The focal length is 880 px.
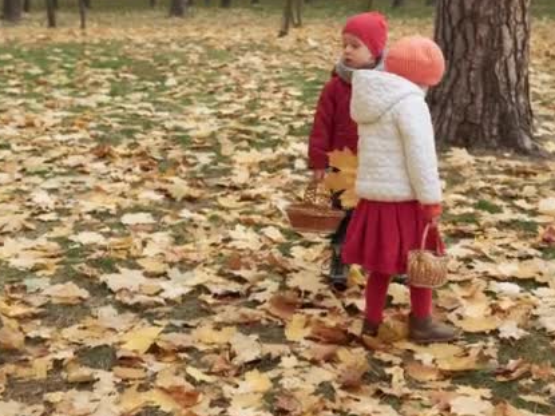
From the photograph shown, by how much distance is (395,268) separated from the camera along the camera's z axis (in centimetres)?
362

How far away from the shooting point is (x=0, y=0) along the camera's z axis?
3635 centimetres

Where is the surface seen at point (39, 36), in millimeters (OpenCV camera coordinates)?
(-4422, -3182, 16474)

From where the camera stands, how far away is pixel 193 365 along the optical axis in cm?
355

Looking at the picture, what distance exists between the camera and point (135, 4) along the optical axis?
32.8 metres

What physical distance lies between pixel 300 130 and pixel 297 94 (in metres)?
1.91

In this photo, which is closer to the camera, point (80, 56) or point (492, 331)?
point (492, 331)

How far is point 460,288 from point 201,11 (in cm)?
2384

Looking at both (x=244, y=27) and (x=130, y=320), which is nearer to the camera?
(x=130, y=320)

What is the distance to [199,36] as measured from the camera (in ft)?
54.3

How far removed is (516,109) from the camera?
22.2 feet

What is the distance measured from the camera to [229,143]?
7249mm

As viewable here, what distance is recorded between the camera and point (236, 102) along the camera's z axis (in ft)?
30.1

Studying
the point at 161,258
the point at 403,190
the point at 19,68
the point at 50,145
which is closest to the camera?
the point at 403,190

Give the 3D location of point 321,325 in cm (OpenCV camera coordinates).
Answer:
(20, 53, 391)

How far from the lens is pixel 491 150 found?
681 centimetres

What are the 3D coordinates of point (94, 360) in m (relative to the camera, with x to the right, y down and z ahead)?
(-0.75, 0.62, 3.59)

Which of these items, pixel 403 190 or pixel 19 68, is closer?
pixel 403 190

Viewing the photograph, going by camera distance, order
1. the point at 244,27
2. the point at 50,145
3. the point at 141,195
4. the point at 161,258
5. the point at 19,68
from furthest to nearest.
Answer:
1. the point at 244,27
2. the point at 19,68
3. the point at 50,145
4. the point at 141,195
5. the point at 161,258

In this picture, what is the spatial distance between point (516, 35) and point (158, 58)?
7150 millimetres

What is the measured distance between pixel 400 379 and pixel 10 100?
6930mm

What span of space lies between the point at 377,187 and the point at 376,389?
2.67 feet

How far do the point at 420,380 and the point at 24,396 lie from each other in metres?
1.51
